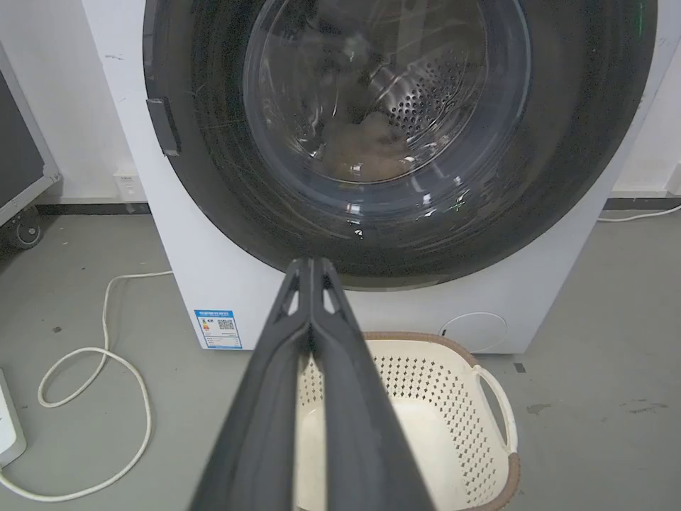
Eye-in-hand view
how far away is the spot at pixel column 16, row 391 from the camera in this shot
About 0.615 m.
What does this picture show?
It shows your closed gripper in front of a white front-loading washing machine, with a cream laundry basket on the floor below it.
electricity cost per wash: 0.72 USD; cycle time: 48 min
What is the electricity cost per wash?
The electricity cost per wash is 0.72 USD.
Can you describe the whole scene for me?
A white washing machine with a dark round door stands against a pale wall on a grey floor, and something light-coloured is visible inside its drum. Your dark gripper reaches in from the bottom of the view, over a cream basket with holes in its sides and a brown rim. A white cable curls across the floor on the left.
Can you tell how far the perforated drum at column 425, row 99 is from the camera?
Approximately 0.414 m.
